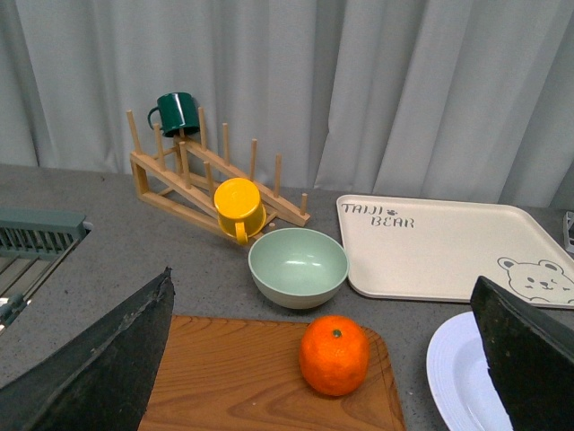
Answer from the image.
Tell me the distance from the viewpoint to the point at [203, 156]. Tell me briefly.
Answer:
From the lens, the point at [203, 156] is about 691 mm away.
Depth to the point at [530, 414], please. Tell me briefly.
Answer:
Looking through the camera, the point at [530, 414] is about 78 mm away.
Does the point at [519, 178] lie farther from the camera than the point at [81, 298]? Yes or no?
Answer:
yes
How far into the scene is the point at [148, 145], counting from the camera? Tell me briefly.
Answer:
Along the camera's viewing axis, the point at [148, 145] is 747 mm out.
